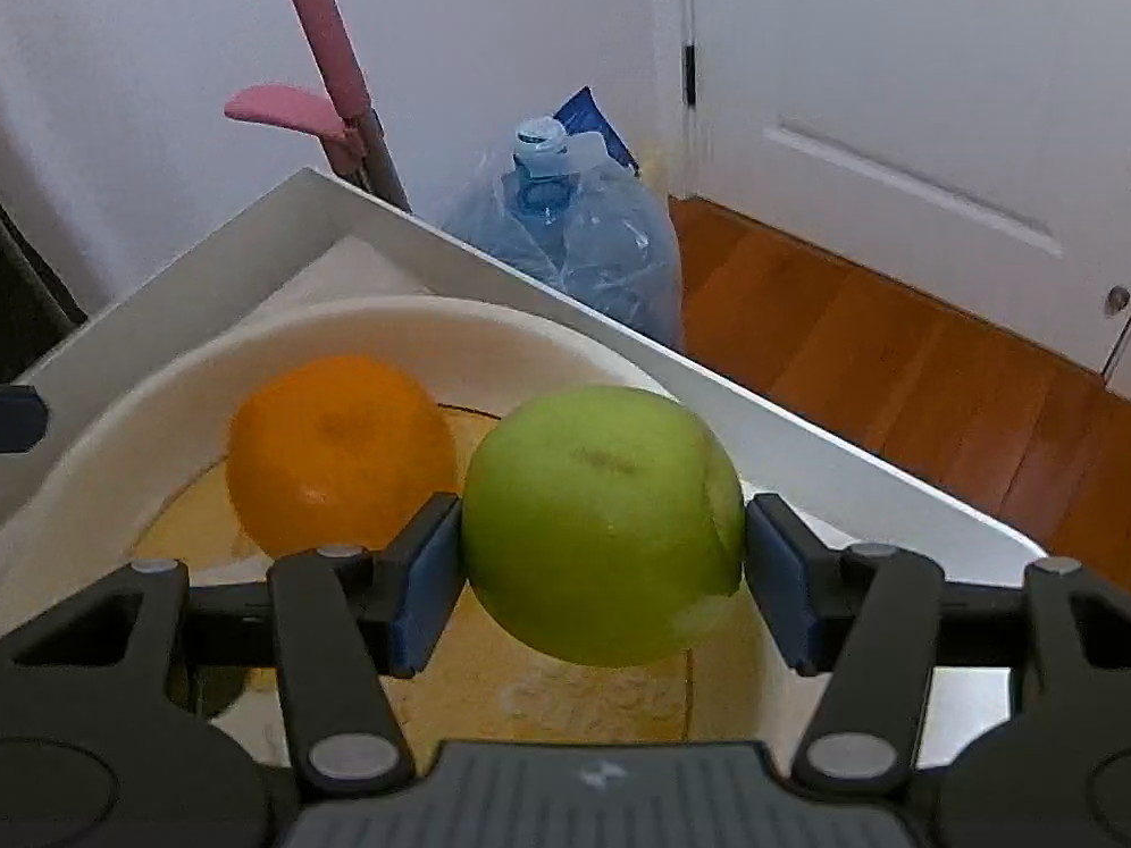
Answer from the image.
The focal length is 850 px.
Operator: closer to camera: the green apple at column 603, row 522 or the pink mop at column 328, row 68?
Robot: The nearer one is the green apple.
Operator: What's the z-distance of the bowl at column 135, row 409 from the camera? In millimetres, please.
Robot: Roughly 217 millimetres from the viewpoint.
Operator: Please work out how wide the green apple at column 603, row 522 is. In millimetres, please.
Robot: My estimate is 43 millimetres.
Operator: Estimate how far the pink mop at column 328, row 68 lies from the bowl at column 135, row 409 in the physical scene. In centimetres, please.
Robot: Estimated: 25.6 centimetres.
